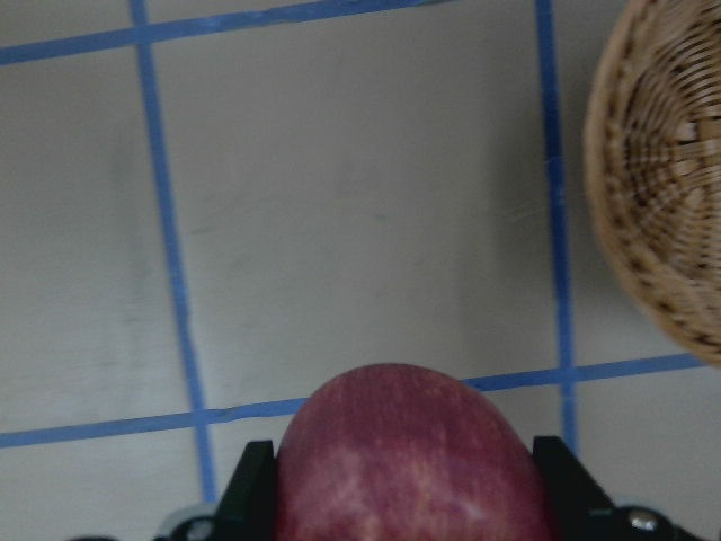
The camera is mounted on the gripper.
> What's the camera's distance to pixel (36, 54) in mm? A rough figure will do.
309
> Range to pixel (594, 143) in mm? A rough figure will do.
250
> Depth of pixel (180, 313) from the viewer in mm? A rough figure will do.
329
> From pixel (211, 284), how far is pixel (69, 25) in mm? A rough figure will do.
173
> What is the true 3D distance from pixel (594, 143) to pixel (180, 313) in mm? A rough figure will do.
254
